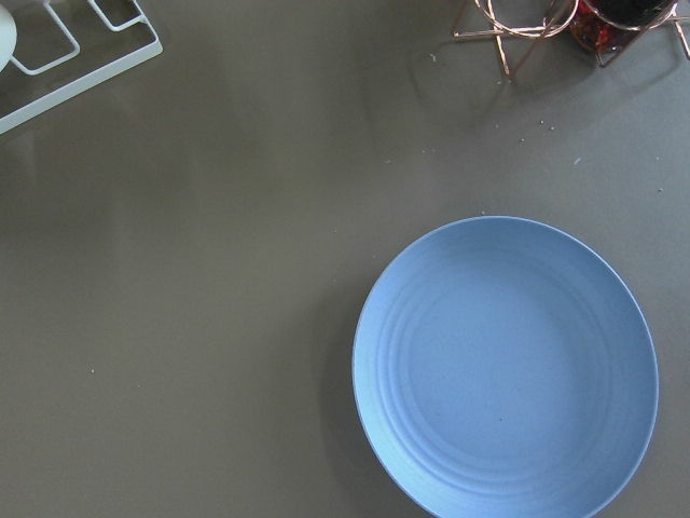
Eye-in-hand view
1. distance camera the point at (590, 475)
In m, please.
0.361m.
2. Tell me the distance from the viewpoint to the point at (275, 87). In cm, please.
40.8cm.
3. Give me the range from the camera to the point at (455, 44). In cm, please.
43.3cm.
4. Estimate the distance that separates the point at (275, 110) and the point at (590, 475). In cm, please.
36.4cm.
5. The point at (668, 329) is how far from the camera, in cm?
40.5cm.
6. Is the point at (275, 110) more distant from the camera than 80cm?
No.
